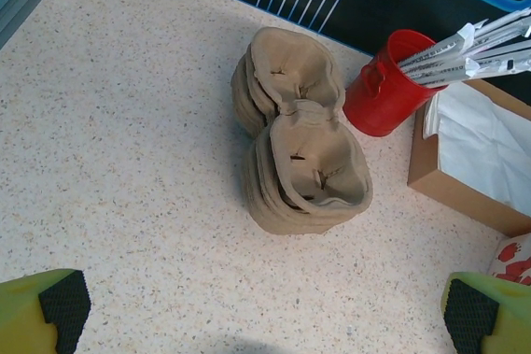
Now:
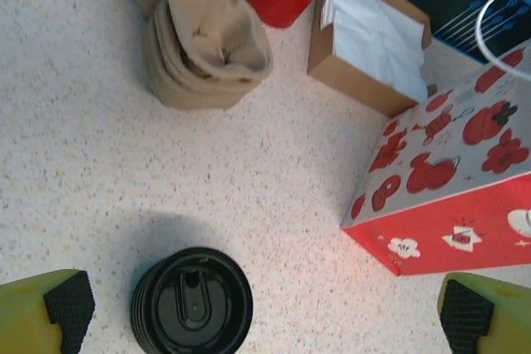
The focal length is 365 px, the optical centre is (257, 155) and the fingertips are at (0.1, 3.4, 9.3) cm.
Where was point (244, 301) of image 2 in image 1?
out of view
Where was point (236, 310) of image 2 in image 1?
out of view
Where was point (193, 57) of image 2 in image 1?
[291, 194]
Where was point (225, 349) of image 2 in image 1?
out of view
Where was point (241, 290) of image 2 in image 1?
out of view
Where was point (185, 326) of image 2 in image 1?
out of view
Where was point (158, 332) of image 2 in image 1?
out of view
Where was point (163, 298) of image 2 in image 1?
out of view
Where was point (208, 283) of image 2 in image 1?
out of view
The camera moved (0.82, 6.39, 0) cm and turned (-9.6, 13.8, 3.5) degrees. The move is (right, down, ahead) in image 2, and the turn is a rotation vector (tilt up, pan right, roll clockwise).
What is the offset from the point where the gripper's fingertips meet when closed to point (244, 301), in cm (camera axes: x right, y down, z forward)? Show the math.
Match in image 1: out of view, so can't triangulate
Depth by eye ≈ 30.2 cm
Right of the camera = (x − centre x) × depth / focal length = (244 − 257) × 30.2 / 365 = -1.1 cm
Down from the camera = (y − centre y) × depth / focal length = (301 − 155) × 30.2 / 365 = 12.1 cm
From the fingertips = (right, down, depth) − fingertips = (-1.1, 12.1, 30.2) − (0.1, 3.4, 9.3) = (-1.2, 8.7, 20.9) cm
Between the fingers? no
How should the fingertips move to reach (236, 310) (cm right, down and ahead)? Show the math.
Match in image 1: out of view, so can't triangulate
Depth by eye ≈ 30.6 cm
Right of the camera = (x − centre x) × depth / focal length = (236 − 257) × 30.6 / 365 = -1.8 cm
Down from the camera = (y − centre y) × depth / focal length = (310 − 155) × 30.6 / 365 = 13.0 cm
From the fingertips = (right, down, depth) − fingertips = (-1.8, 13.0, 30.6) − (0.1, 3.4, 9.3) = (-1.9, 9.6, 21.3) cm
Between the fingers? no
